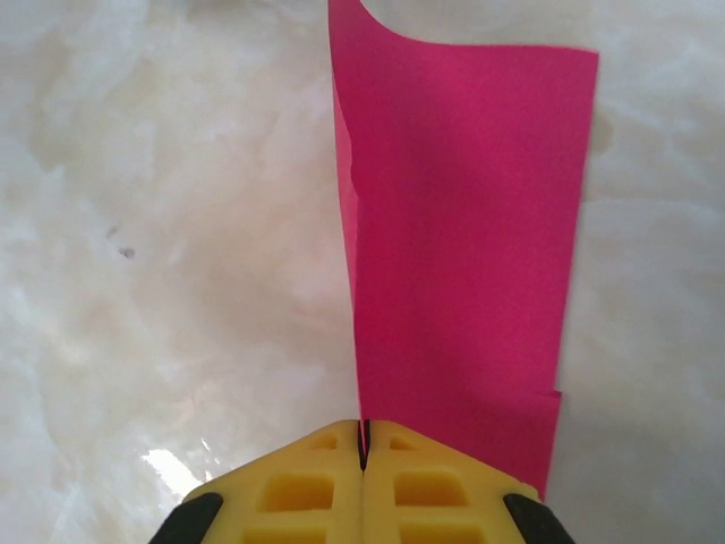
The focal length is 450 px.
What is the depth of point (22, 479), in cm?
12.3
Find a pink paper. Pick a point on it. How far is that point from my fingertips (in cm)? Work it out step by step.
Where the fingertips would meet: pixel (365, 445), depth ≈ 9.3 cm
Pink paper: pixel (461, 138), depth ≈ 12.6 cm
Forward = object depth − fingertip depth = 12.6 − 9.3 = 3.3 cm
Right of the fingertips ≈ 2.8 cm
Down from the fingertips ≈ -7.5 cm
Straight-line distance = √(forward² + right² + down²) = √(3.3² + 2.8² + (-7.5)²) = 8.7 cm
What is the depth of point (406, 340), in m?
0.115
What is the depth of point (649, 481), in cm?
9.8
